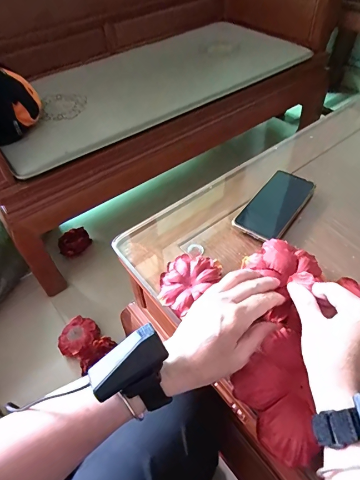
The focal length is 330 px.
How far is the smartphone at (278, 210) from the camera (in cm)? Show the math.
Edges: (299, 177), (251, 235)
Actual size parallel to the image plane ≈ 12.5 cm
Size in pixels = √((299 - 251)² + (235 - 177)²) = 75 px
Depth = focal length · actual size / size in pixels = 330 · 12.5 / 75 = 55.0 cm
